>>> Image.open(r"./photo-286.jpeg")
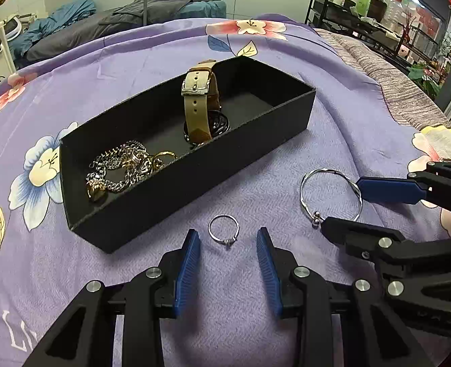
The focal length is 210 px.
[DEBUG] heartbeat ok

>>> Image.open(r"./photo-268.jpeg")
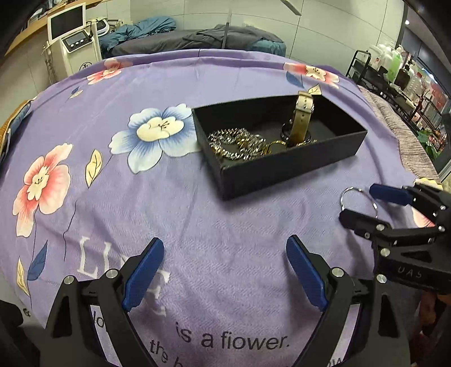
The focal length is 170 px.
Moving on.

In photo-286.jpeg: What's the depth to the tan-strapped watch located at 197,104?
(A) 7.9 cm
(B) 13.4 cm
(B) 13.4 cm
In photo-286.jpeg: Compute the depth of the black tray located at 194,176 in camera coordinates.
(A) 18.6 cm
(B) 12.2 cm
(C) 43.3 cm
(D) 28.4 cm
(B) 12.2 cm
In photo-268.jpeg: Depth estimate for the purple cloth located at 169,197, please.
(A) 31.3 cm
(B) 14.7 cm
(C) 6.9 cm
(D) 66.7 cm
(B) 14.7 cm
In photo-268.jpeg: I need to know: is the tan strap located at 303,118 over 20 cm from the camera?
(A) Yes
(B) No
(B) No
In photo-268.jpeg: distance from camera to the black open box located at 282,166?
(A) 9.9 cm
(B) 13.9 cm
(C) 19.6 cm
(B) 13.9 cm
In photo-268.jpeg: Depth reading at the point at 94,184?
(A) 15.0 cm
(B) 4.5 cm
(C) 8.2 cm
(A) 15.0 cm
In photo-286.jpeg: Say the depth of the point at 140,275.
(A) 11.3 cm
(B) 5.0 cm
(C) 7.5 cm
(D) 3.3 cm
(C) 7.5 cm
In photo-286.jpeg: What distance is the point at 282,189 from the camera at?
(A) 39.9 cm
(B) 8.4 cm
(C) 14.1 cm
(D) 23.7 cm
(C) 14.1 cm
